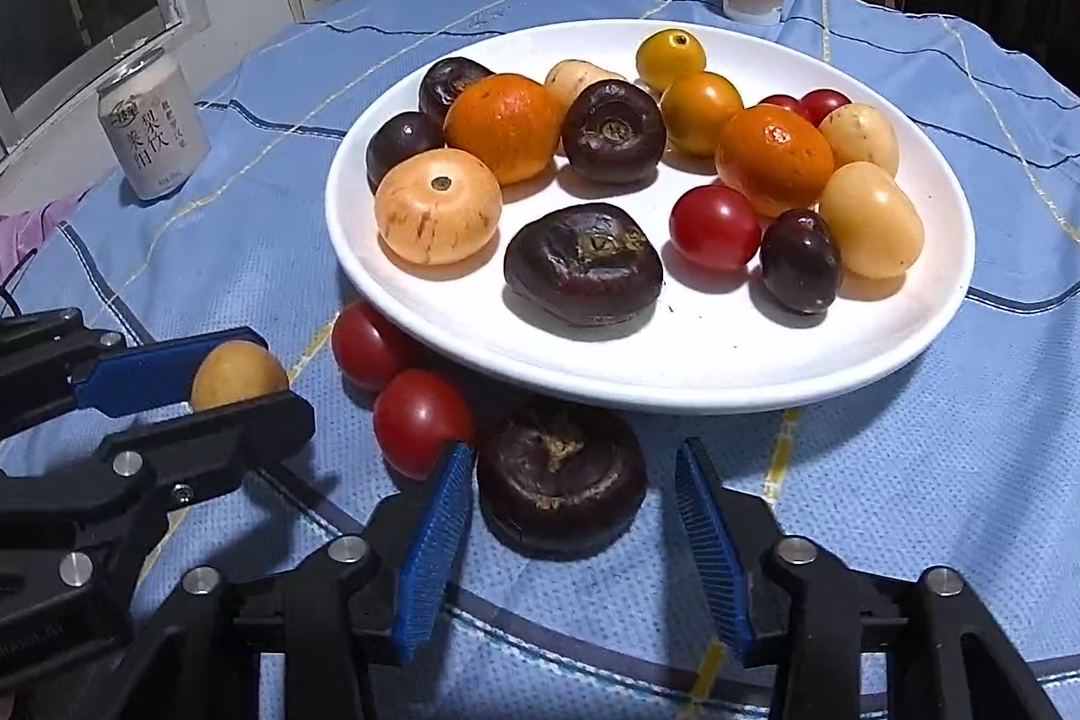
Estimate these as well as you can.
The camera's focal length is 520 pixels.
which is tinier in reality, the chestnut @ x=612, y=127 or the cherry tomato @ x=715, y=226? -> cherry tomato
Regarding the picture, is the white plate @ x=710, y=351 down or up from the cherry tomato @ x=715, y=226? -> down
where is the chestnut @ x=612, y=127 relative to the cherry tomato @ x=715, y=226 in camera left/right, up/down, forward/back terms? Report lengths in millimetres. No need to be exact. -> 30 to the left, 45 up and 33 forward
